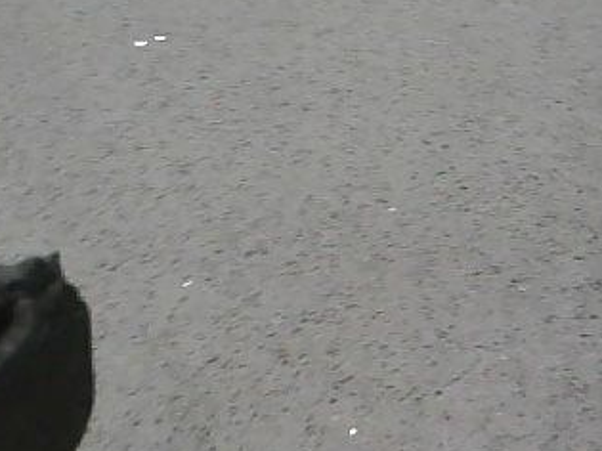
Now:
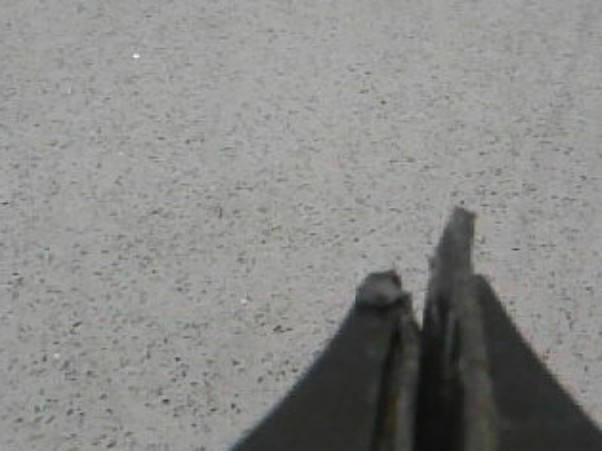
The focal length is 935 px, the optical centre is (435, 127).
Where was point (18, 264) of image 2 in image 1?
hidden
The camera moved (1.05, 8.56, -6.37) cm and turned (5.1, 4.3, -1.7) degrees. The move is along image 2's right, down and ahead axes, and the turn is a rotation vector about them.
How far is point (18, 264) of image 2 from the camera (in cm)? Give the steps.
Same point in image 1: hidden, so can't triangulate
Estimated depth ≈ 39.9 cm
